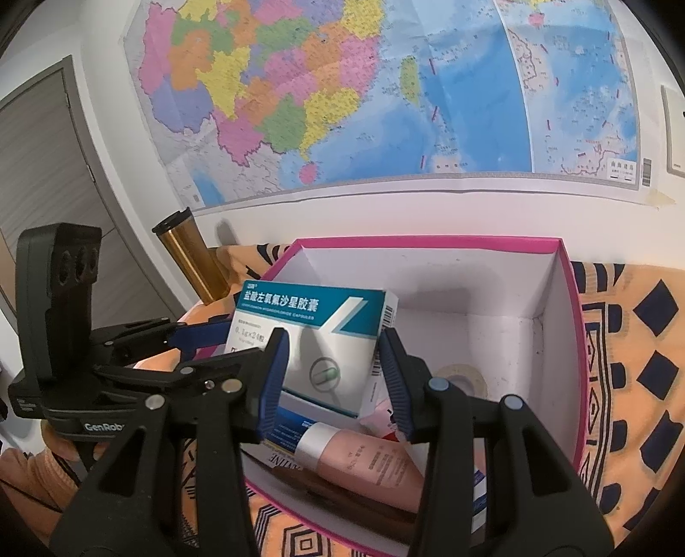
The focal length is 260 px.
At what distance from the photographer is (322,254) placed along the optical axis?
31.8cm

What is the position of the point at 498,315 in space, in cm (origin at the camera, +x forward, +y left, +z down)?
(24.3, -18.2, 5.1)

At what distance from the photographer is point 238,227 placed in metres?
0.540

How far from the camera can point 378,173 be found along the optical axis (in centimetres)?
28.5

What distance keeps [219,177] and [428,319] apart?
44.5 cm

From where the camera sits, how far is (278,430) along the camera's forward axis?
0.692ft

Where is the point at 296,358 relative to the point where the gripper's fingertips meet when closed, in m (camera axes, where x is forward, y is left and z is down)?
(0.011, 0.021, 0.013)

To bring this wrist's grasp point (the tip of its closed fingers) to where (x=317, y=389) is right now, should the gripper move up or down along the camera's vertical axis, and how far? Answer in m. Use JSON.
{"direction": "down", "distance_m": 0.026}

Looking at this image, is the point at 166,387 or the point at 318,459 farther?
the point at 318,459

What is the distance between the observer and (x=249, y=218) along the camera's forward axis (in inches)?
19.43

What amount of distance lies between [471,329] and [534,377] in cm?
9.1

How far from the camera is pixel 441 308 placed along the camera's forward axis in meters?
0.280

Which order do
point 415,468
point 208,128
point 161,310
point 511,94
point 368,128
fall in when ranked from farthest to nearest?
point 161,310 → point 208,128 → point 368,128 → point 511,94 → point 415,468

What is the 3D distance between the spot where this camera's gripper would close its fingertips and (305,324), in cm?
2.5

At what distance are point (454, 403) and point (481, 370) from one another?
0.188 metres

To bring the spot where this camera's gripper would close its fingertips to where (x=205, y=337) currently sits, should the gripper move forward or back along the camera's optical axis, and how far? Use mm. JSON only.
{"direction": "forward", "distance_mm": 47}

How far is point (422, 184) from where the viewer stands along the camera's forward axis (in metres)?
0.263

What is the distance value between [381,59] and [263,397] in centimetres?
28.2

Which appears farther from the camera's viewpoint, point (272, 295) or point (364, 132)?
point (364, 132)

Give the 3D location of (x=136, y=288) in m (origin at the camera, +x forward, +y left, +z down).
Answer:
(1.136, 1.057, 0.103)

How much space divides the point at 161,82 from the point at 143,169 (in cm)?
43.3

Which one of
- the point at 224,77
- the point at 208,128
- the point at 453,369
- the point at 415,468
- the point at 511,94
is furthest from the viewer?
the point at 208,128

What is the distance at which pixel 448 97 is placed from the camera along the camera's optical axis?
7.39 inches

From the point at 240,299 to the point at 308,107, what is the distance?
236 millimetres

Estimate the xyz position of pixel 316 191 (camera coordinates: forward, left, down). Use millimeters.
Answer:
(354, 22, -107)

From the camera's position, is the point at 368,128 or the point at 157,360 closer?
the point at 368,128

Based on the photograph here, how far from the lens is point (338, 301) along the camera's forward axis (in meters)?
0.140
